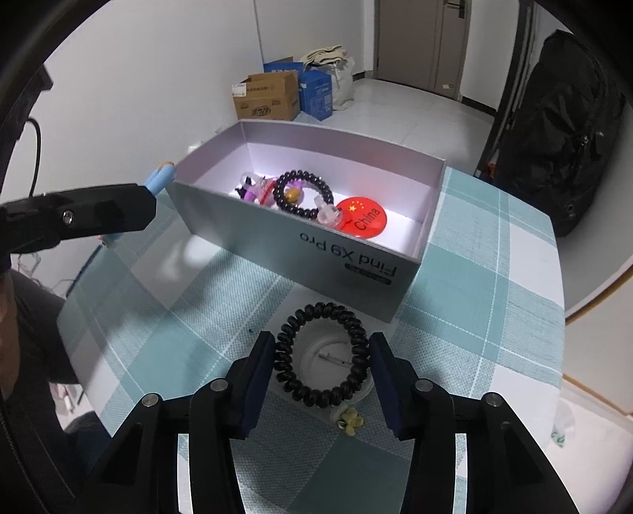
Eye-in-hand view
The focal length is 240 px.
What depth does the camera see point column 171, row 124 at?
Approximately 27.7 in
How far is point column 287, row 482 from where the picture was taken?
Approximately 3.7 in
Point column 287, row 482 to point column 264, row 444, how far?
Approximately 1.0 in
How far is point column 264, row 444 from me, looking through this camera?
Approximately 4.2 in
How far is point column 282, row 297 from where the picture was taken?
Approximately 6.1 in
